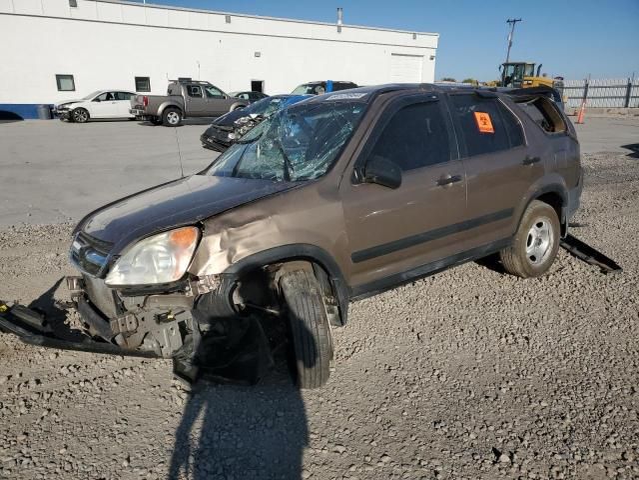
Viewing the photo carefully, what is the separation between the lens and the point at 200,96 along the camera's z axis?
20.5 m

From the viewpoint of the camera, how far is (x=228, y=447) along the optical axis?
8.01 ft

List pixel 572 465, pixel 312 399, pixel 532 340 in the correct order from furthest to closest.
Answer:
pixel 532 340 → pixel 312 399 → pixel 572 465

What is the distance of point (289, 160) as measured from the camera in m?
3.38

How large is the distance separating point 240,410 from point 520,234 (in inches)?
111

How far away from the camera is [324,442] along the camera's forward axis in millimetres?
2484

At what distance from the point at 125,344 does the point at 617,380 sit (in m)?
2.94

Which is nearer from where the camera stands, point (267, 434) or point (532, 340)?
point (267, 434)

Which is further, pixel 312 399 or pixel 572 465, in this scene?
pixel 312 399

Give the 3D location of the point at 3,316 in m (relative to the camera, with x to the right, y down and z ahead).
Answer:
(-1.83, 0.44, 2.77)

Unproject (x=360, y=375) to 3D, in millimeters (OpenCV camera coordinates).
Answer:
(266, 869, 3061)

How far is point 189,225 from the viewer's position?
8.52 ft

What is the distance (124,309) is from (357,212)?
1.50 meters

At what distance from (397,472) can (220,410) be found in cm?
105

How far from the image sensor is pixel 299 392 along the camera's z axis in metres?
2.89

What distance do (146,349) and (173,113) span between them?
18910mm

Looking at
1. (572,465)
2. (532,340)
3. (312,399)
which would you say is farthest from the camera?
(532,340)

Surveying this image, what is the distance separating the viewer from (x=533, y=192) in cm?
409

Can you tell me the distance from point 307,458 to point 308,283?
0.95 meters

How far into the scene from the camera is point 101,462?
7.72ft

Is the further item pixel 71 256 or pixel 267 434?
pixel 71 256

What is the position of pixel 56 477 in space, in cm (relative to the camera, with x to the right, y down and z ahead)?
(-124, 112, 225)

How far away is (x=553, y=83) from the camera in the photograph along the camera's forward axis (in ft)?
96.7
